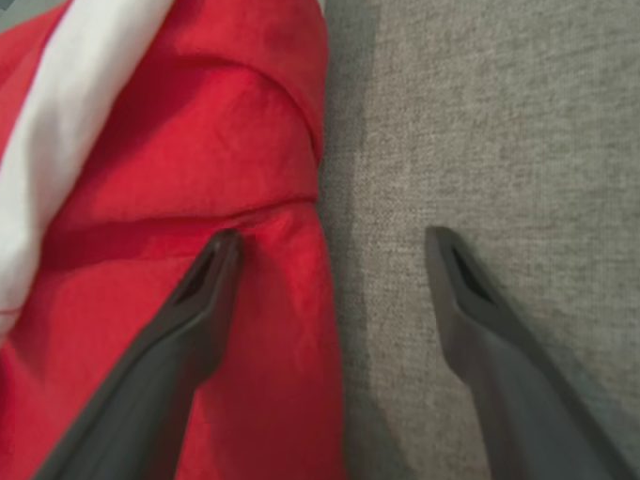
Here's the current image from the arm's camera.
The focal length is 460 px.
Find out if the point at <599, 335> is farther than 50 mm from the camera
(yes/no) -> yes
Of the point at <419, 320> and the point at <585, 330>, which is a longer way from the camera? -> the point at <419, 320>
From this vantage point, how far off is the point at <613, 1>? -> around 87 mm
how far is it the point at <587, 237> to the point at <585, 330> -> around 17 mm
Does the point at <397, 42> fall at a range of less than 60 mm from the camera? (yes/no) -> no
